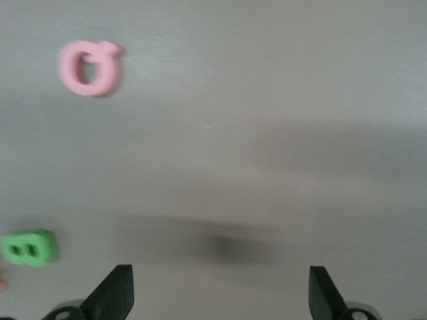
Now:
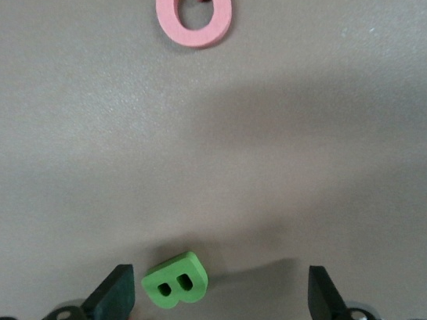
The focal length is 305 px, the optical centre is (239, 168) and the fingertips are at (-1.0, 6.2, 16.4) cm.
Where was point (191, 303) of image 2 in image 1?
[36, 266]
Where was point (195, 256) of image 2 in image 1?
[49, 234]
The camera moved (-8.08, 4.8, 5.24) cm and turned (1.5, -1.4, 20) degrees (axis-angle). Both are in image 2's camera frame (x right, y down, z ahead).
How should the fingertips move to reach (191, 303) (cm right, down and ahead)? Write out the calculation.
Same point in image 1: (36, 266)
Lens distortion: small
Without the rotation = (36, 266) rotated by (-1.5, 1.4, -20) degrees = (91, 336)
Shift in x = 91 − 191 = -100 px
Pixels from centre = 91 − 239 = -148 px
Depth = (focal length × move right − pixels from centre × move ahead) / shift = (305 × (-8.08) − (-148) × 5.24) / (-100) = (-2464.4 − (-775.52)) / (-100) = -1688.88 / (-100) = 16.9 cm
Right of the camera = (x − centre x) × depth / focal length = (191 − 239) × 16.9 / 305 = -2.7 cm
Down from the camera = (y − centre y) × depth / focal length = (303 − 168) × 16.9 / 305 = 7.5 cm
From the fingertips = (right, down, depth) − fingertips = (-2.7, 7.5, 16.9) − (-1.0, 6.2, 16.4) = (-1.7, 1.3, 0.5) cm
Would closing now pinch that exact spot? maybe
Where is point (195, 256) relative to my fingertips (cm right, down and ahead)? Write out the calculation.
Same point in image 1: (49, 234)
Lens distortion: small
Without the rotation = (49, 234) rotated by (-1.5, 1.4, -20) degrees = (92, 301)
Shift in x = 92 − 195 = -103 px
Pixels from centre = 92 − 239 = -147 px
Depth = (focal length × move right − pixels from centre × move ahead) / shift = (305 × (-8.08) − (-147) × 5.24) / (-103) = (-2464.4 − (-770.28)) / (-103) = -1694.12 / (-103) = 16.4 cm
Right of the camera = (x − centre x) × depth / focal length = (195 − 239) × 16.4 / 305 = -2.4 cm
Down from the camera = (y − centre y) × depth / focal length = (256 − 168) × 16.4 / 305 = 4.7 cm
From the fingertips = (right, down, depth) − fingertips = (-2.4, 4.7, 16.4) − (-1.0, 6.2, 16.4) = (-1.4, -1.5, 0.0) cm
Would closing now pinch that exact spot? maybe
